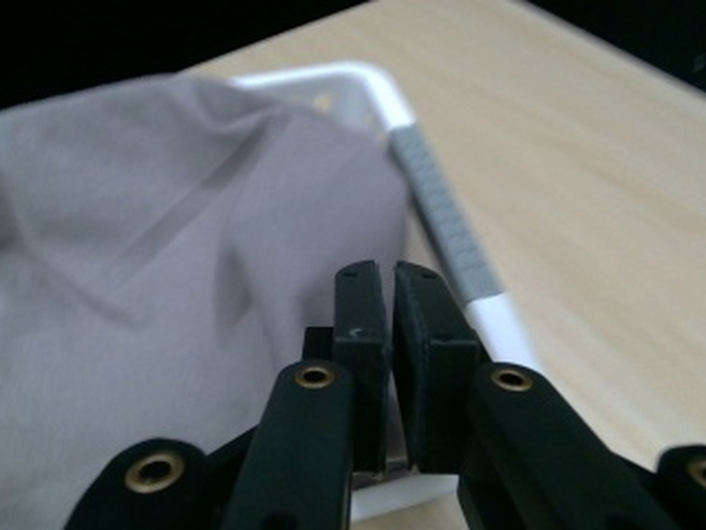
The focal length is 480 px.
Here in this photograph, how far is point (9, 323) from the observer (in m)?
0.19

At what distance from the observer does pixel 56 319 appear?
0.20m

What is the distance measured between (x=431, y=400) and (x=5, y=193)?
0.653 ft

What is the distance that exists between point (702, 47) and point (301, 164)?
1527 millimetres

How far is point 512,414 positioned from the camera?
0.205ft

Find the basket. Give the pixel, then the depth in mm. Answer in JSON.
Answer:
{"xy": [444, 237], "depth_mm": 155}

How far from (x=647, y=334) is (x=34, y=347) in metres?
0.27

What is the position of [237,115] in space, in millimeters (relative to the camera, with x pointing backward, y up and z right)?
(-200, 63, -49)

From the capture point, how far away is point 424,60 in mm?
347

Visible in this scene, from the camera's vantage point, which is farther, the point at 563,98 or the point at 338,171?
the point at 563,98

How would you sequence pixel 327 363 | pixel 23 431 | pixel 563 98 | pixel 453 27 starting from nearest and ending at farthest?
1. pixel 327 363
2. pixel 23 431
3. pixel 563 98
4. pixel 453 27

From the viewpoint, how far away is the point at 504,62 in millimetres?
347

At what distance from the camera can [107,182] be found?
0.20m

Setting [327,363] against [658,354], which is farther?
[658,354]

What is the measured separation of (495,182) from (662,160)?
104 mm

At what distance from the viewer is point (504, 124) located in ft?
1.00

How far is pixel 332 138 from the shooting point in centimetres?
19.1

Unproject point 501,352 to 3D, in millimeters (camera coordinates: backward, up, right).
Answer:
(-121, -22, 37)
